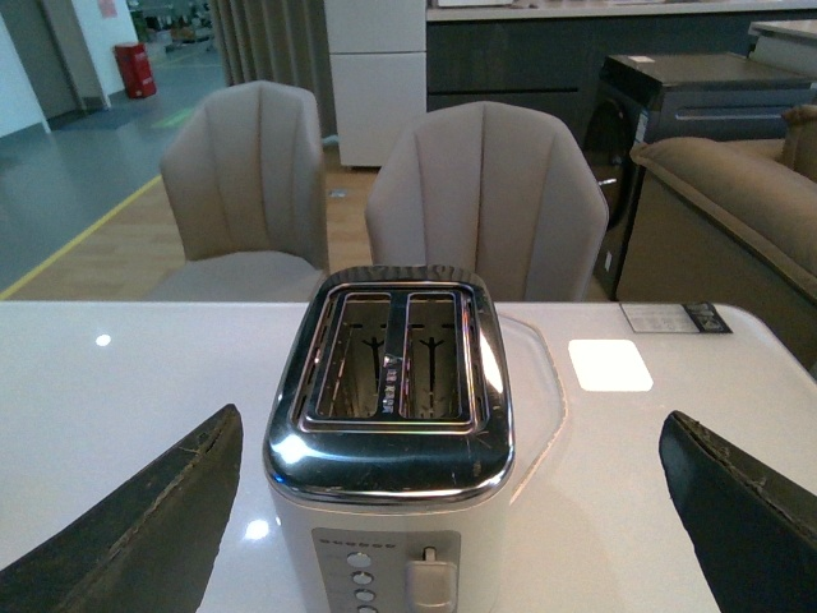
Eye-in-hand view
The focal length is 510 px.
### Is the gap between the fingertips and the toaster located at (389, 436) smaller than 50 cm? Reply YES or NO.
YES.

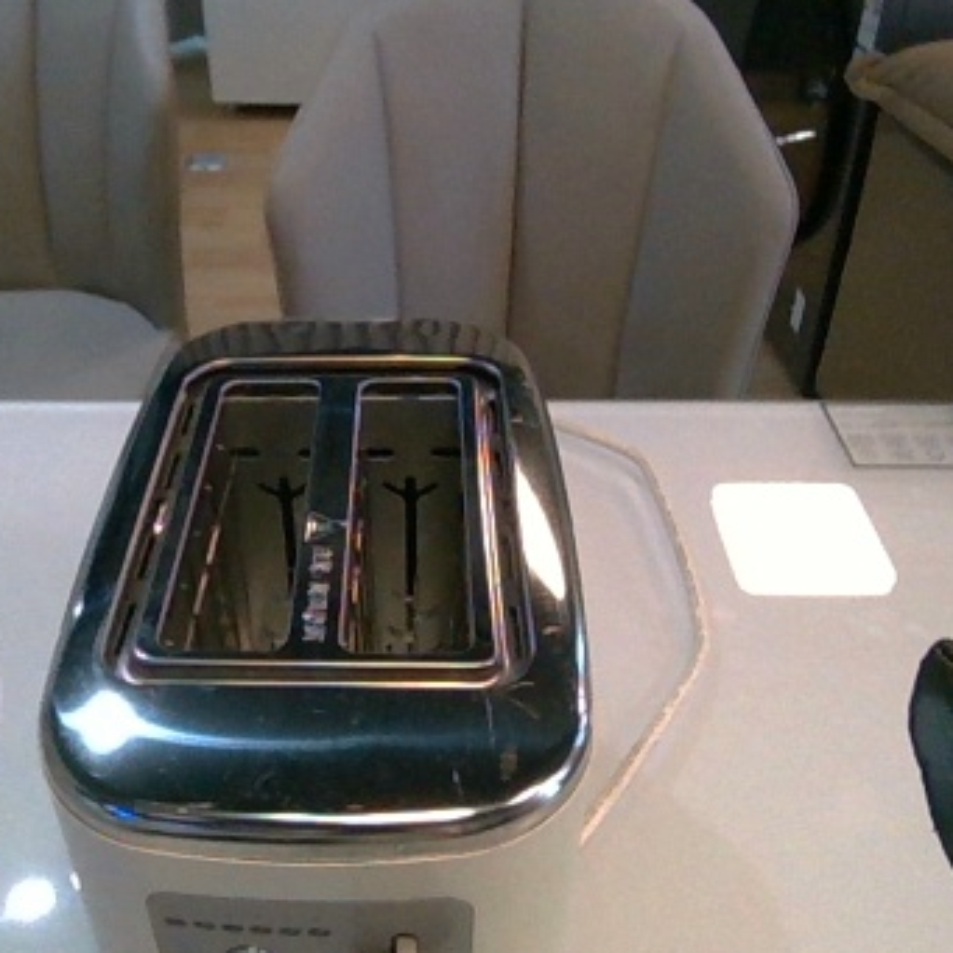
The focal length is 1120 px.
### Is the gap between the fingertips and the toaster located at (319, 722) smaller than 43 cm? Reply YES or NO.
YES.

